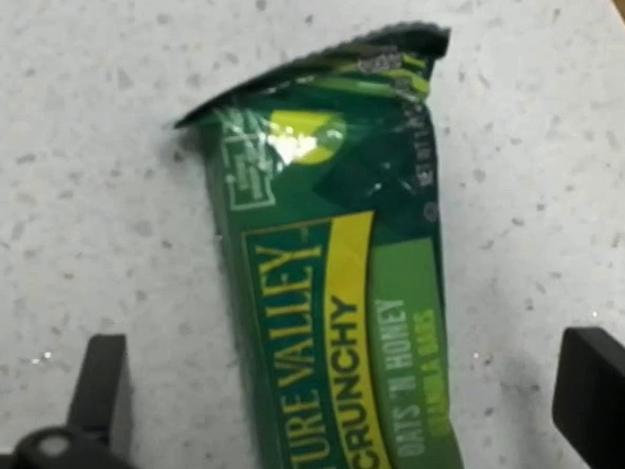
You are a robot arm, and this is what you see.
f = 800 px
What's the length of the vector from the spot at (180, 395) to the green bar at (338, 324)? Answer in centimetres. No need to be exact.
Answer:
roughly 4 centimetres
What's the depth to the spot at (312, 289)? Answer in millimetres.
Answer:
roughly 155 millimetres
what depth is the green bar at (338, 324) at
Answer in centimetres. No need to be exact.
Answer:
roughly 16 centimetres
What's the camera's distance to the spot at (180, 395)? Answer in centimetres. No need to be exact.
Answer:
roughly 17 centimetres
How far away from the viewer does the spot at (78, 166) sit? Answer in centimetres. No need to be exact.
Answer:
roughly 16 centimetres
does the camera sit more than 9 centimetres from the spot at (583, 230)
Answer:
yes
